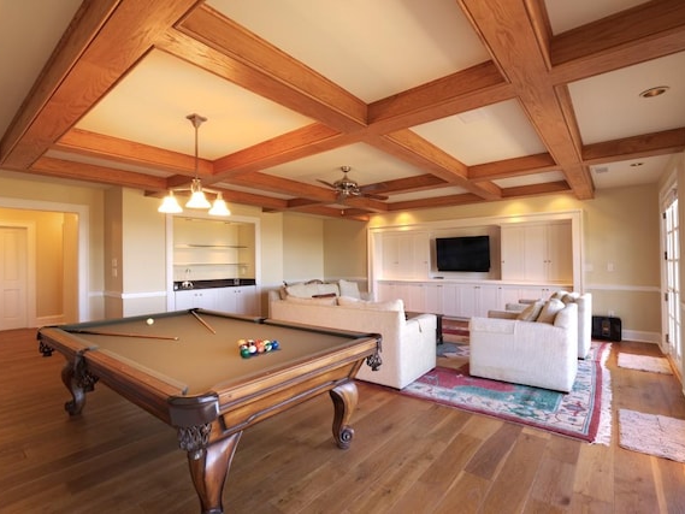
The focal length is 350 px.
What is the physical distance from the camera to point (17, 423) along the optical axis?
295 cm

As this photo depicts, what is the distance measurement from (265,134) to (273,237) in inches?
171

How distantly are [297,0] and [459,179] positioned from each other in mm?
3336

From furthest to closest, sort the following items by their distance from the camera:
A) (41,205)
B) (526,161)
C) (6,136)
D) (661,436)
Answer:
(41,205), (526,161), (6,136), (661,436)

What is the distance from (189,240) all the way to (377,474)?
20.2 feet

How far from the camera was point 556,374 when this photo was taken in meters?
3.32

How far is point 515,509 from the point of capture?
6.02 ft

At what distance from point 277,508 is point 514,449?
162 centimetres

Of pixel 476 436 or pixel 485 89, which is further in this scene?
pixel 476 436

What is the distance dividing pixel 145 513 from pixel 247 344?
986mm

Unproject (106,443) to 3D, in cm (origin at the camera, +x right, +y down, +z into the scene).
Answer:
(-173, 137, 261)

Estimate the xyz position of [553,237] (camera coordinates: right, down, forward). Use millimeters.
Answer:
(3852, -352, 6323)

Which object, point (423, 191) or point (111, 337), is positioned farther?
point (423, 191)

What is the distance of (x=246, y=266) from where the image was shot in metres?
7.54

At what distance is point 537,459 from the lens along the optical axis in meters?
2.28

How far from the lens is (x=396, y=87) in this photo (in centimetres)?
242

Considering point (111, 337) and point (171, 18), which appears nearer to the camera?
point (171, 18)

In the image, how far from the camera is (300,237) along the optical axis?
8.96 meters

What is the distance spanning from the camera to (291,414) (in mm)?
3017

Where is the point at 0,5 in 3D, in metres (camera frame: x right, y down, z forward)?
(-1.58, -1.17, 1.66)

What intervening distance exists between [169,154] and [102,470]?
300cm

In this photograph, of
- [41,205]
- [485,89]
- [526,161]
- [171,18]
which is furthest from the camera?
[41,205]

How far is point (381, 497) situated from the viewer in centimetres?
195
